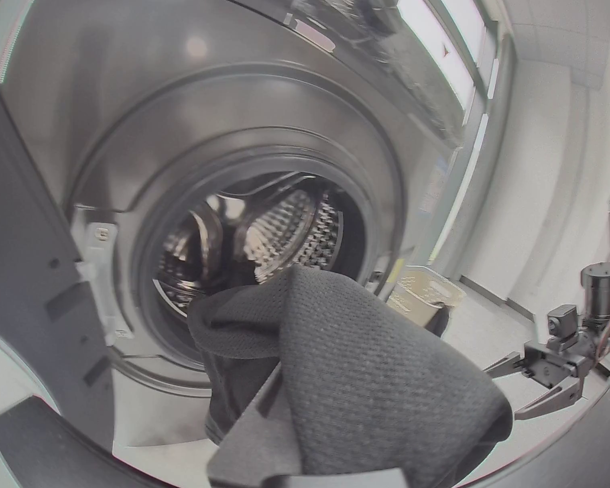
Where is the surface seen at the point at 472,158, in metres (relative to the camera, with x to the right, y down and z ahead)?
(1.580, -0.790, 1.520)

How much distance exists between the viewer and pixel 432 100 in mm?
223

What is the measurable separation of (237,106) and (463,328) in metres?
1.66

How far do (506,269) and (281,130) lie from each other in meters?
2.55

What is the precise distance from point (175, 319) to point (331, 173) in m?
0.27

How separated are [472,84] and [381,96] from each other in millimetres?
2246

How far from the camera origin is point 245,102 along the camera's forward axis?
0.463 feet

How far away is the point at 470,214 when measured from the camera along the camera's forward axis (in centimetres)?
165.4

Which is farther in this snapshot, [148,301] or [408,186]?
[408,186]

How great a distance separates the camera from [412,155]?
10.36 inches

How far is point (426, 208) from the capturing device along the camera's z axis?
0.35 m

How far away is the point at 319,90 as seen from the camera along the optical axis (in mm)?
163

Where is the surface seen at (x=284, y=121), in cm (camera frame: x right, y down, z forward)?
(-1.9, -10.8, 16.7)

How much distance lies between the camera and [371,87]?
0.18 m

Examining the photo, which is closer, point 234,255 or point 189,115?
point 189,115

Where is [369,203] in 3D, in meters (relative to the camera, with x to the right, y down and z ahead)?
(0.085, -0.054, 0.268)

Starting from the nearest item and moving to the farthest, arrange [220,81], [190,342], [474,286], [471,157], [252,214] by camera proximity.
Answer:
[220,81] → [190,342] → [252,214] → [471,157] → [474,286]

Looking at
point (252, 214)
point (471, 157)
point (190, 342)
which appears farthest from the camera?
point (471, 157)

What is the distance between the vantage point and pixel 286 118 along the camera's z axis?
166mm

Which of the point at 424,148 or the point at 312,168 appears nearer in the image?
the point at 312,168

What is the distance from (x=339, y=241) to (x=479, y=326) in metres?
1.63

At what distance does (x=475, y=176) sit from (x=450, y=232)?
602mm

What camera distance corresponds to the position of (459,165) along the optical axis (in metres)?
1.57
